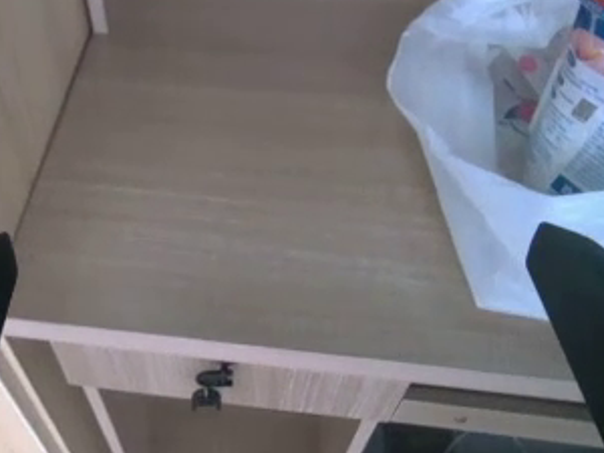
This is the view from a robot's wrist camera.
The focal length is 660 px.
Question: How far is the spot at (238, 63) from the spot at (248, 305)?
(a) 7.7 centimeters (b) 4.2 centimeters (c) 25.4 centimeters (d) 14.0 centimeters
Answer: c

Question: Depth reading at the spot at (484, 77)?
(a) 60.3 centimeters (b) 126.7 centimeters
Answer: a

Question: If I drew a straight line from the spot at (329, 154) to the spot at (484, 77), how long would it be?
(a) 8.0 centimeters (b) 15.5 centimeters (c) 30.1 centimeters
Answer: b

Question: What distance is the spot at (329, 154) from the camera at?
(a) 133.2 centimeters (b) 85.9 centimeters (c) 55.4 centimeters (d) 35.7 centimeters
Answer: c

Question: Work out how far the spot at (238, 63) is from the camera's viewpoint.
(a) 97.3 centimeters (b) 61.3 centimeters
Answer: b

